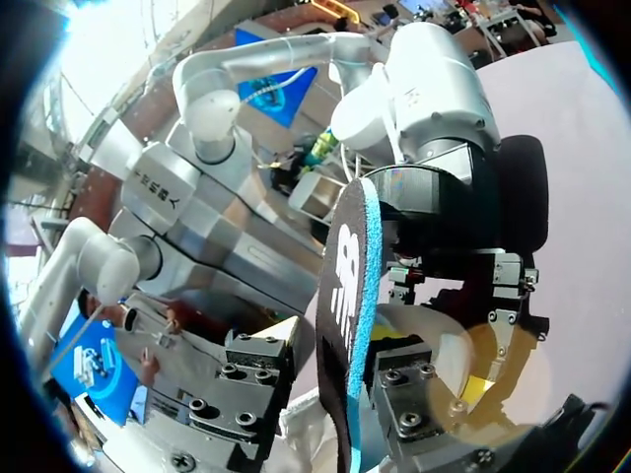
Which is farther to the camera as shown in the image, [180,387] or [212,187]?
[180,387]

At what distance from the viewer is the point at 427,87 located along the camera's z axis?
0.383ft

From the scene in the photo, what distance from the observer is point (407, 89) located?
13.6 centimetres

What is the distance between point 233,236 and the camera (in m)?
0.583

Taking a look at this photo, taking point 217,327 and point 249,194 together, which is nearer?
point 249,194

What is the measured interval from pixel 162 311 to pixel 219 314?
123.0cm

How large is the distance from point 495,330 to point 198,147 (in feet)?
2.251

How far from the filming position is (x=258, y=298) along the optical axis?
743 mm

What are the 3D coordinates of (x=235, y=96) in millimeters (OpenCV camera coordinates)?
(-180, -279, 293)

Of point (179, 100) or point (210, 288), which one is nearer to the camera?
point (179, 100)

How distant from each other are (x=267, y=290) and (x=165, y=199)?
0.470 m

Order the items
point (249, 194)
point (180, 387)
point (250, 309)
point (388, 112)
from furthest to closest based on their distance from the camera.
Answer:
point (250, 309), point (180, 387), point (249, 194), point (388, 112)

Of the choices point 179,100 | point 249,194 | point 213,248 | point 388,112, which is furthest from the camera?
point 249,194

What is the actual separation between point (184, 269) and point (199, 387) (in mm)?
779

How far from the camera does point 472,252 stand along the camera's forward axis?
108 mm

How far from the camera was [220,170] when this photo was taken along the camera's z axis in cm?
53.2

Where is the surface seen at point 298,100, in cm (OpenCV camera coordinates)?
(-22.5, -102.6, 123.1)

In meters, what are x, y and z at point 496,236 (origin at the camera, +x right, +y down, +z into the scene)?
(0.109, -0.004, 0.103)

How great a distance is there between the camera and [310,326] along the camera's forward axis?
38.0 centimetres

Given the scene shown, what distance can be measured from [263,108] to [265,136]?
2.783 feet

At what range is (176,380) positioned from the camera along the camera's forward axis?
26.87 inches

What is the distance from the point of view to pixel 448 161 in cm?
11.2

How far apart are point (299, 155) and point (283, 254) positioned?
5.586ft
